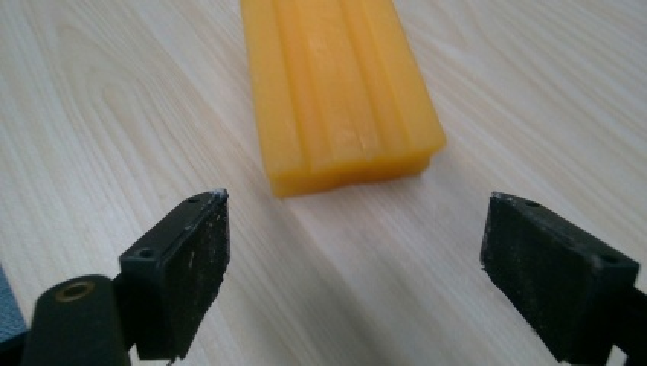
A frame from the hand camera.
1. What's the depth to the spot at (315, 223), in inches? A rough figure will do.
6 inches.
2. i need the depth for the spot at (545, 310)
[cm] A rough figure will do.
7 centimetres.
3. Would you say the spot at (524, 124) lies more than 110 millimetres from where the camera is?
Yes.
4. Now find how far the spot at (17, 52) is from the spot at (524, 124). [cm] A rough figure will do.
27 centimetres.
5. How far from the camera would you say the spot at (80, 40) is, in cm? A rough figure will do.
18 centimetres.
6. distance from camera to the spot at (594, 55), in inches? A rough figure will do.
7 inches.
